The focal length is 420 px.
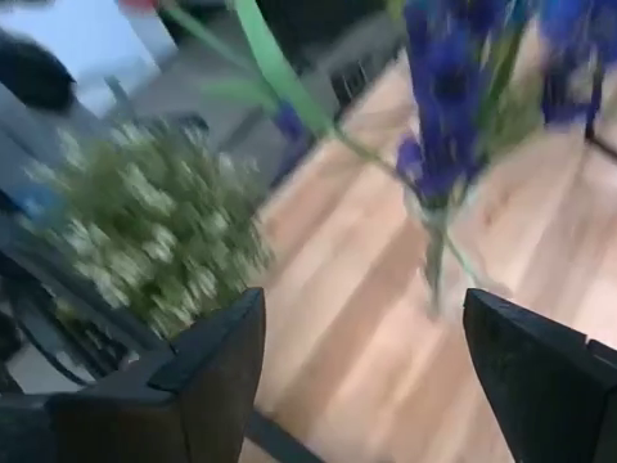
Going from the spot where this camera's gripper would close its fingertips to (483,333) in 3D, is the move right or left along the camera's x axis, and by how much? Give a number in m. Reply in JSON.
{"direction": "right", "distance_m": 0.023}

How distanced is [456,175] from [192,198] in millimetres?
219

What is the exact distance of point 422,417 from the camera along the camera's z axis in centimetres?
31.2

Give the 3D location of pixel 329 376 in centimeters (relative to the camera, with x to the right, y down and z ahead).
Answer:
(1.9, 12.6, 36.1)

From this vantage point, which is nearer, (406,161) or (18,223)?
(406,161)

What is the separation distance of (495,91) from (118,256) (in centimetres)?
26.2

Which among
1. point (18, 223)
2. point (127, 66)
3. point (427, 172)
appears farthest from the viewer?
point (127, 66)

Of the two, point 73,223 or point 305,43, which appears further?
point 305,43

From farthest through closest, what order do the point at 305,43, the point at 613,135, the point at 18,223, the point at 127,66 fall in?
the point at 127,66
the point at 305,43
the point at 613,135
the point at 18,223

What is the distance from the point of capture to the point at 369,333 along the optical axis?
373 mm

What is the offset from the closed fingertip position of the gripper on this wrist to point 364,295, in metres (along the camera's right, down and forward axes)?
(0.038, 0.043, 0.293)

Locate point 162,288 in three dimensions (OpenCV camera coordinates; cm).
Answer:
(-10.4, 4.1, 30.3)

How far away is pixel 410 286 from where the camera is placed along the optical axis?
38.8 centimetres

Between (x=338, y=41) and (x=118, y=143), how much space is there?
9.021 feet

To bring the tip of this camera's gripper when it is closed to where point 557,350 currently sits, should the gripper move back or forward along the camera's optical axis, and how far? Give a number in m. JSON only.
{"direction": "back", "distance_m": 0.041}

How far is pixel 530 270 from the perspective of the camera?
35.5 centimetres

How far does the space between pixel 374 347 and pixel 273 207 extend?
240mm

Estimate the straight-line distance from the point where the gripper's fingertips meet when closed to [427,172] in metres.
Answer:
0.066

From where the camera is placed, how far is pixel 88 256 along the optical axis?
11.76 inches

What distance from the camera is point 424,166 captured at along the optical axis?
0.501ft

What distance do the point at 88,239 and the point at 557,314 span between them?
0.362 metres

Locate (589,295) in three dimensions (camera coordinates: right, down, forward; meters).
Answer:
(0.228, 0.052, 0.322)

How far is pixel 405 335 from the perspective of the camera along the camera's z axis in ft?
1.180

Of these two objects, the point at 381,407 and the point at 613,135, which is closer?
the point at 381,407

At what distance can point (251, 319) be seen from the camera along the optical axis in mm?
90

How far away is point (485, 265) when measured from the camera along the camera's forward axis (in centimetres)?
37.4

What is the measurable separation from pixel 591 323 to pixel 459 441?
138 mm
